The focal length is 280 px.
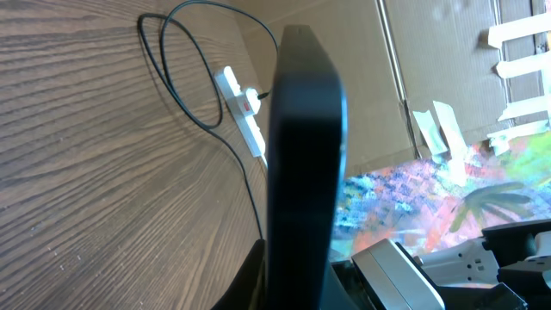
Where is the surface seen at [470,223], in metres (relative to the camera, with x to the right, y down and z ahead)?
(0.737, 0.258, 1.051)

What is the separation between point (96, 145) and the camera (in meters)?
0.238

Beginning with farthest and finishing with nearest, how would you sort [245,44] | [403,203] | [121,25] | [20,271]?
[403,203], [245,44], [121,25], [20,271]

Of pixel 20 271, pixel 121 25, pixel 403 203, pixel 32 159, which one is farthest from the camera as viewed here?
pixel 403 203

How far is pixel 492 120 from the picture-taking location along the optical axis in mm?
919

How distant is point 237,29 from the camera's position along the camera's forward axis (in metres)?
0.867

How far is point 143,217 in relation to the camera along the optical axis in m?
0.266

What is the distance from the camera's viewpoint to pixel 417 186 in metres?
1.030

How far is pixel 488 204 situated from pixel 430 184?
23.7cm

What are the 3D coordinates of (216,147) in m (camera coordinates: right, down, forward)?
(-0.100, -0.013, 0.470)

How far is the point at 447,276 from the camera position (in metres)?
0.423

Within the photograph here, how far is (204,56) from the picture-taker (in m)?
0.537

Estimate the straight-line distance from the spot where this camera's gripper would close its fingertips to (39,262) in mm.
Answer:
168

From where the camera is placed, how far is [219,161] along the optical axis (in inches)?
18.23

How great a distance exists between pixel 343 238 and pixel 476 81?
0.731m

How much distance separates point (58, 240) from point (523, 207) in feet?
4.450

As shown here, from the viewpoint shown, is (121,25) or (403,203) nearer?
(121,25)

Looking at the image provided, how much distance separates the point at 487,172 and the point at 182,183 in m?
1.081

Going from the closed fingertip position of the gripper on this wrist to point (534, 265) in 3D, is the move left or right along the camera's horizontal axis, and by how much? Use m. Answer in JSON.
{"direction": "right", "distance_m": 0.206}

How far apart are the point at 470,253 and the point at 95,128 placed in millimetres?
521

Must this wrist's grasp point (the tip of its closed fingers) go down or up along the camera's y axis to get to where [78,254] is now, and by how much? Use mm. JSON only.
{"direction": "down", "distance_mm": 36}

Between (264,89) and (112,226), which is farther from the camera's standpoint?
(264,89)

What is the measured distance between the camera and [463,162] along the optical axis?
3.213 feet

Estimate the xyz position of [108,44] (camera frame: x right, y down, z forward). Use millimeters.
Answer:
(-175, -116, 289)

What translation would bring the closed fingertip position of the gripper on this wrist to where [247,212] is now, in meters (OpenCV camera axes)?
(-0.052, 0.071, 0.422)

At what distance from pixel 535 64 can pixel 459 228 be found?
2.003 feet
